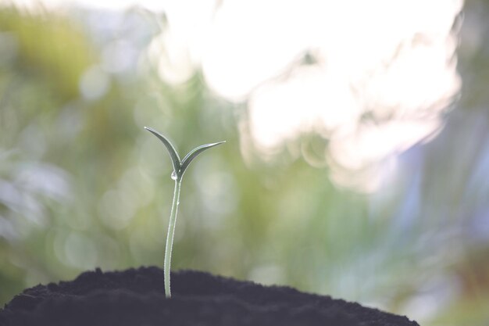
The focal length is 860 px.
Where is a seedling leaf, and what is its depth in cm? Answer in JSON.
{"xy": [169, 148], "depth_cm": 33.0}
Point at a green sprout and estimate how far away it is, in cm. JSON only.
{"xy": [176, 195], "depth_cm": 31.8}
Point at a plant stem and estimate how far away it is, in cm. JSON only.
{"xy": [171, 237], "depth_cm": 32.3}
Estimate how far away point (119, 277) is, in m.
0.34
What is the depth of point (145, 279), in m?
0.34
